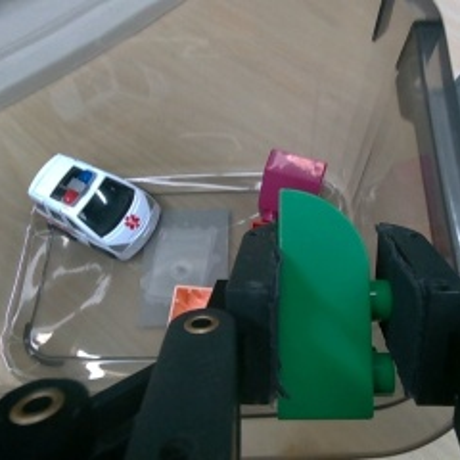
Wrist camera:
the little white toy car near [91, 204], width
A. 2.2 centimeters
B. 4.0 centimeters
B. 4.0 centimeters
Quick one: depth of the little white toy car near [91, 204]?
A. 21.7 centimeters
B. 5.9 centimeters
C. 14.0 centimeters
D. 9.1 centimeters
A. 21.7 centimeters
